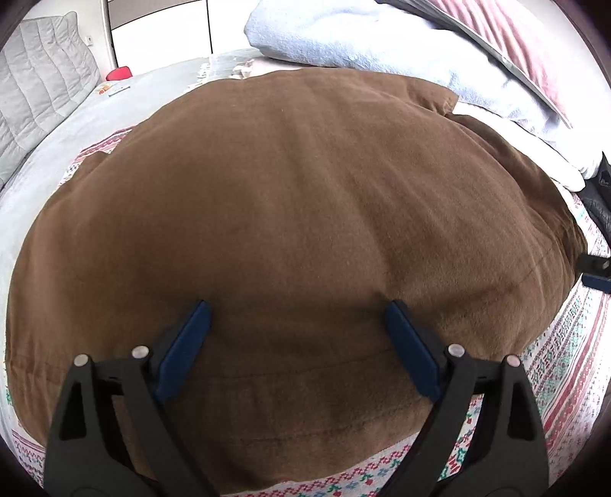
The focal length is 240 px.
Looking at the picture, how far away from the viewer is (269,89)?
0.690ft

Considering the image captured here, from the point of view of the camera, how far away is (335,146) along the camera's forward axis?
15.8 centimetres

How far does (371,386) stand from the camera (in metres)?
0.083

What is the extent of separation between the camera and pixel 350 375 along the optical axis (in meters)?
0.087

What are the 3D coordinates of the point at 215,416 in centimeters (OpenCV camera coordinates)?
(-3.3, 7.3, 7.6)

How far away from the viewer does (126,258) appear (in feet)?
0.365

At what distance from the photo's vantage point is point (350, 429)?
0.240 feet

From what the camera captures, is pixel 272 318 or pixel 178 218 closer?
pixel 272 318

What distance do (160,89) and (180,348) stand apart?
738mm

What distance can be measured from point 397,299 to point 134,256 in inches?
5.58

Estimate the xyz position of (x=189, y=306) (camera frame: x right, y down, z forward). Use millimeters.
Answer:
(-51, 29, 103)

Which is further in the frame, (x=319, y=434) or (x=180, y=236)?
(x=180, y=236)

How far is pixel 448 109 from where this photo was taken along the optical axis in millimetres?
253

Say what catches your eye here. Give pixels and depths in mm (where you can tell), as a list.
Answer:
- large brown garment (289, 213): 126 mm
- light blue blanket (382, 42)
- grey quilted cushion (33, 99)
- pink pillow (516, 33)

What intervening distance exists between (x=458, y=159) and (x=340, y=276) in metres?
0.164

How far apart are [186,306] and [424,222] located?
0.137 metres

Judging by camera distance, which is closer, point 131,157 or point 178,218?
point 178,218

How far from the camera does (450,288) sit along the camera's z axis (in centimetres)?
10.4
